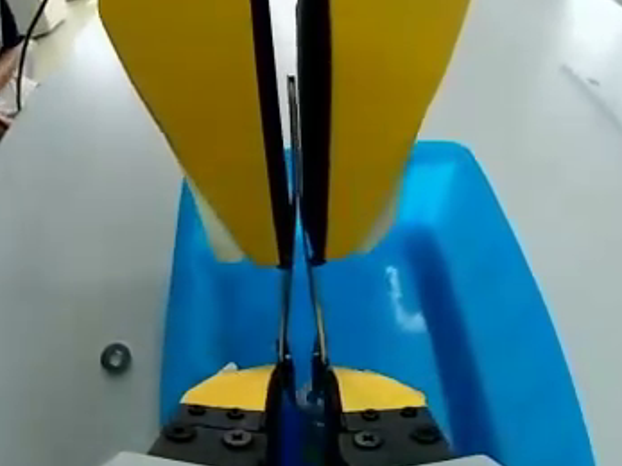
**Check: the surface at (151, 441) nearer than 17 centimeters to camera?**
yes

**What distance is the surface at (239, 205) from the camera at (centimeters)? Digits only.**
5.3

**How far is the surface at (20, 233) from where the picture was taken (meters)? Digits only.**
0.190

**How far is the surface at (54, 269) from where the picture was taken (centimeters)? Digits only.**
17.5

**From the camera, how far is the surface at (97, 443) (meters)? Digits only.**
0.124

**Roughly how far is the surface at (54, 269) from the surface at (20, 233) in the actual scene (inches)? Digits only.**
1.9

